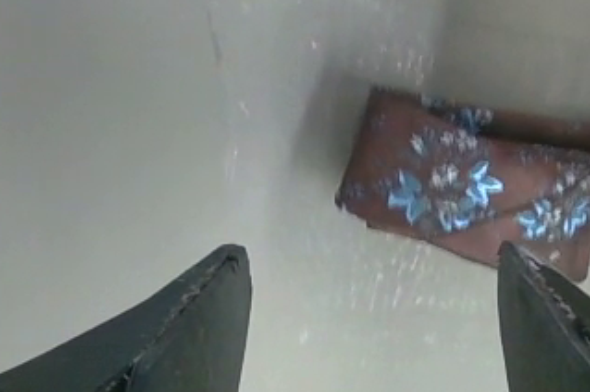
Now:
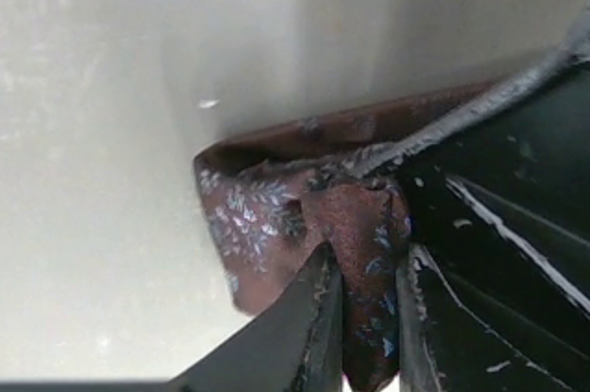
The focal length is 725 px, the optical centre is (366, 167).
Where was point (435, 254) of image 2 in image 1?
moved
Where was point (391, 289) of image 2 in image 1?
moved
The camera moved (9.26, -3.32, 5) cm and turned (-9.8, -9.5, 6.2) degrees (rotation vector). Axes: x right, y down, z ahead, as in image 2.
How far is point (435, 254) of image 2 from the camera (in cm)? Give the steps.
In image 1: it moved, so can't triangulate
Estimated depth: about 14.5 cm
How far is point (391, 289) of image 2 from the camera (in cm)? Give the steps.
In image 1: it moved, so can't triangulate
Estimated depth: about 12.5 cm
